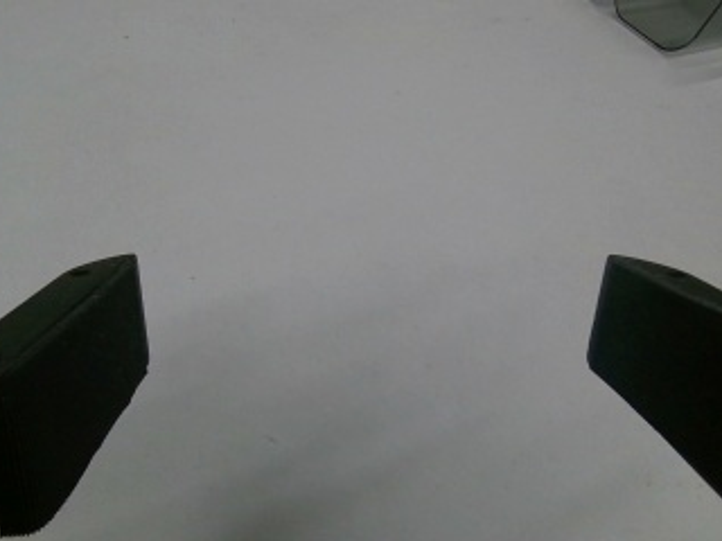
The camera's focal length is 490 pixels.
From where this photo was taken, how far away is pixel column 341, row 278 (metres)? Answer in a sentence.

The estimated depth of pixel column 341, row 278 from the camera is 0.168 metres.

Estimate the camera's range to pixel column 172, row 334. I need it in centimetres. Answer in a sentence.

Measured from the camera, pixel column 172, row 334 is 14.6 centimetres away.

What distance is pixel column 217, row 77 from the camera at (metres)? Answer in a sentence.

From the viewpoint of this photo, pixel column 217, row 77 is 0.222 metres away.

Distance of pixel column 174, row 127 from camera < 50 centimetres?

Yes

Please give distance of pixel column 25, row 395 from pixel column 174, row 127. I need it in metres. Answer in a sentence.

In the real scene, pixel column 25, row 395 and pixel column 174, row 127 are separated by 0.162 metres, point to point.

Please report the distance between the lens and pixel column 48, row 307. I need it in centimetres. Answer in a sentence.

Pixel column 48, row 307 has a depth from the camera of 7.1 centimetres.

